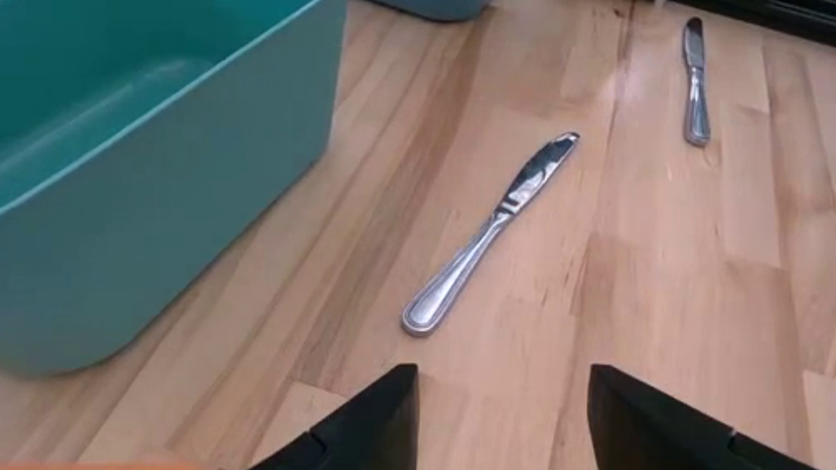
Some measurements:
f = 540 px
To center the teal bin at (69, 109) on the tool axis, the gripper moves 257 millimeters to the left and 53 millimeters up.
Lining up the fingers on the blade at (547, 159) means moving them 53 millimeters to the right and 18 millimeters up.
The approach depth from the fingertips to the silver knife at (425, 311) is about 179 millimeters.
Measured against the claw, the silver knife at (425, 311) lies left.
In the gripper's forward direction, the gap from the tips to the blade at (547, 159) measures 300 millimeters.
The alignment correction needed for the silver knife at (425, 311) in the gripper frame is 28 millimeters to the left and 52 millimeters down.
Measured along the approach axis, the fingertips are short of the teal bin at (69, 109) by 263 millimeters.
